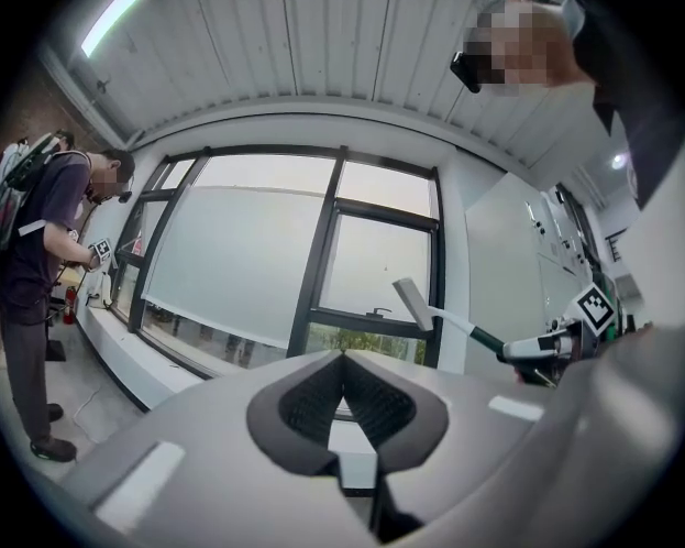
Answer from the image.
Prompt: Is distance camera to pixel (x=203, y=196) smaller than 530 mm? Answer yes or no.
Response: no

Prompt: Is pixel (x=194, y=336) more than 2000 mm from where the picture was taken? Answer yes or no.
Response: no

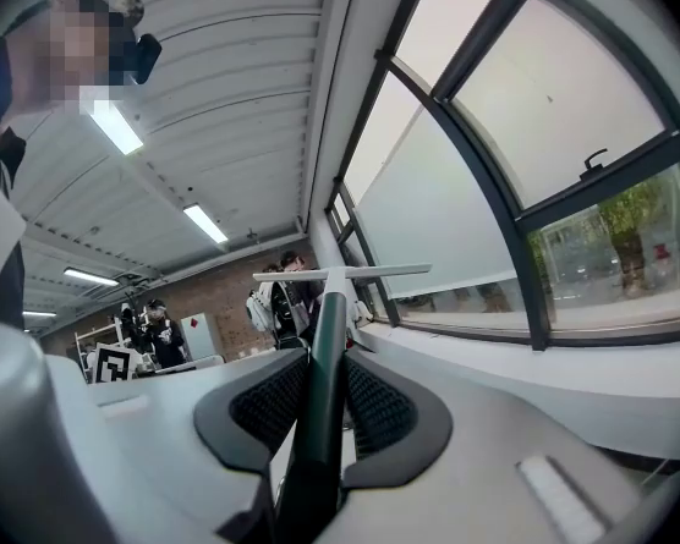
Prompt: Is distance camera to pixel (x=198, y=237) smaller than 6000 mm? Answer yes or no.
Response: yes

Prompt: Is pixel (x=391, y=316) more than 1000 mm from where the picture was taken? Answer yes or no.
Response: yes

